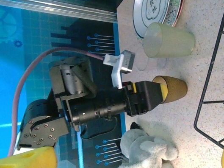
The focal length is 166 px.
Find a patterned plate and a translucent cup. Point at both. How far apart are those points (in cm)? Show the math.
Patterned plate: at (154, 7), depth ≈ 51.7 cm
Translucent cup: at (169, 40), depth ≈ 36.4 cm
Difference in the image plane ≈ 15.5 cm
Depth difference = 51.7 − 36.4 = 15.3 cm
Distance = √(difference in the image plane² + depth difference²) = √(15.5² + 15.3²) = 21.8 cm
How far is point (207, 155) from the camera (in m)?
0.40
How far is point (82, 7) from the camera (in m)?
0.78
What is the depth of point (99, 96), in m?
0.31
